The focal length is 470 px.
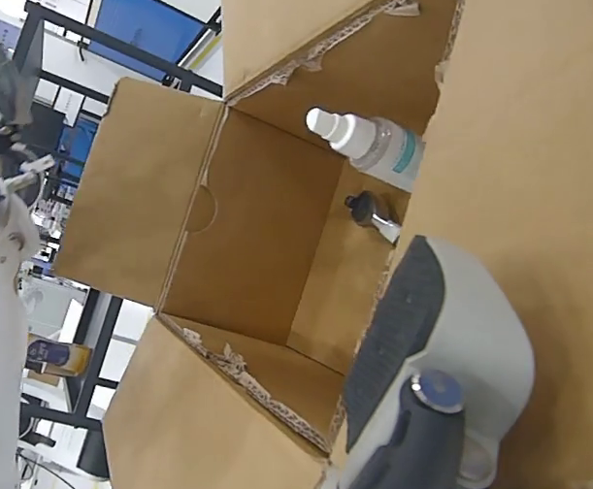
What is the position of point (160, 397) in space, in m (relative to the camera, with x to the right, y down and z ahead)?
(-0.099, 0.116, 0.336)

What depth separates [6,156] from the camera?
1.042 feet

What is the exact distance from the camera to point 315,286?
52.5 centimetres

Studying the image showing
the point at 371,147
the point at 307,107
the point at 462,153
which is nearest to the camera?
the point at 462,153

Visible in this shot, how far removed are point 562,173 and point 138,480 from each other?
0.29 meters

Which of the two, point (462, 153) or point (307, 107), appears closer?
point (462, 153)

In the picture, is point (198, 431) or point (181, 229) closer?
point (198, 431)

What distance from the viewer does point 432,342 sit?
0.284ft

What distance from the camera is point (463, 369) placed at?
87 mm

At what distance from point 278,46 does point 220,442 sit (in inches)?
10.98

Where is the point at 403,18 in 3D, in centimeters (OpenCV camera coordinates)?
(5.8, -12.0, 26.5)

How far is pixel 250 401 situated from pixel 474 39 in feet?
0.66

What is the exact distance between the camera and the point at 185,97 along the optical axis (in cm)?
48.8

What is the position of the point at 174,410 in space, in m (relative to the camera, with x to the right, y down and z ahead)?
(-0.082, 0.115, 0.309)

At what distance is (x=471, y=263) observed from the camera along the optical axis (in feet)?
0.33

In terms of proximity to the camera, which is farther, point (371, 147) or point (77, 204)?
point (77, 204)

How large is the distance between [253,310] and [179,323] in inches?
4.49

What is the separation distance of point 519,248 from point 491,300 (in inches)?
2.61

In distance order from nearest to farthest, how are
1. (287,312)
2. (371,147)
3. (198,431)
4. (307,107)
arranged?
(198,431) < (371,147) < (307,107) < (287,312)

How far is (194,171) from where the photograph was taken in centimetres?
49.1

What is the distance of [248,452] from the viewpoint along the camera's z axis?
0.761 ft

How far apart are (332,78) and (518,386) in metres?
0.31

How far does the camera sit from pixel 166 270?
48.2 centimetres
